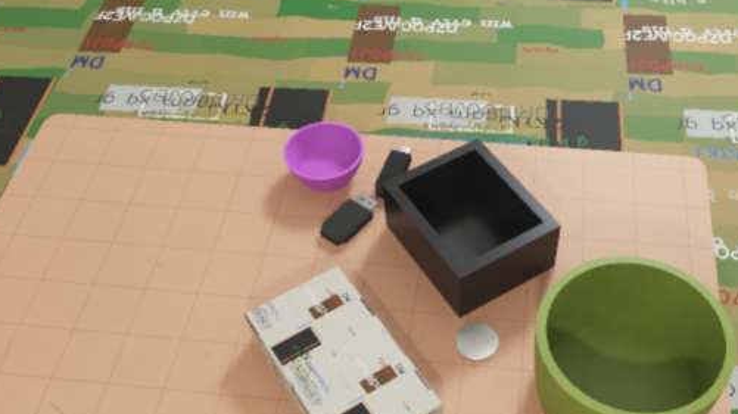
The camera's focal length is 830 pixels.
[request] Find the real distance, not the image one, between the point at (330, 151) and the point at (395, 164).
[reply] Approx. 47 mm.
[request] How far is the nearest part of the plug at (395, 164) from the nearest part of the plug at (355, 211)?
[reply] Approx. 5 mm.
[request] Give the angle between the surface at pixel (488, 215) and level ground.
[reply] Approx. 1°.
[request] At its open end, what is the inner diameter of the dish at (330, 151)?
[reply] Approx. 48 mm.
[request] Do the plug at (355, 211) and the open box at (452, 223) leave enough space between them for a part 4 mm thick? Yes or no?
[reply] Yes.
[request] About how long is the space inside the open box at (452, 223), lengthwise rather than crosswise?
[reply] Approx. 70 mm.
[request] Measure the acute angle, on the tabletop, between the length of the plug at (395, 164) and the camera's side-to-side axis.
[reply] Approx. 70°.
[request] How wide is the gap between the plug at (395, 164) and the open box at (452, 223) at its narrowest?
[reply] Approx. 16 mm.
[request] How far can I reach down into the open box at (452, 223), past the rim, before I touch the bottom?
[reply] Approx. 32 mm.
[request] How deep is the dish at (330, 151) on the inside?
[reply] Approx. 16 mm.
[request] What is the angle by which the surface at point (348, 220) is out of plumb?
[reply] Approx. 89°.
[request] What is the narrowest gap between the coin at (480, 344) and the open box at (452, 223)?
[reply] Approx. 7 mm.
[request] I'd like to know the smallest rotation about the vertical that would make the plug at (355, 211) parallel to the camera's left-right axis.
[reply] Approx. 50°.
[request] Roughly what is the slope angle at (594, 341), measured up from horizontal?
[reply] Approx. 0°.
